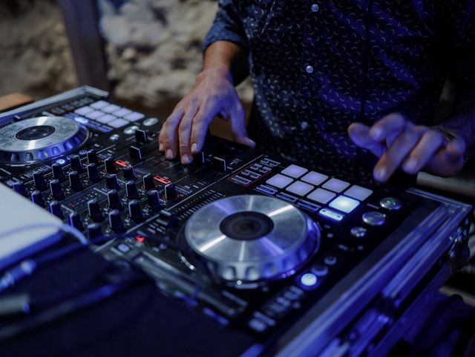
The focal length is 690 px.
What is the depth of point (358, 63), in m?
1.154
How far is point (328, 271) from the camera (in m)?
0.770
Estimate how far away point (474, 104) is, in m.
1.121
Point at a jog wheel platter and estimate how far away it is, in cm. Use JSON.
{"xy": [251, 238], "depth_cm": 78.4}
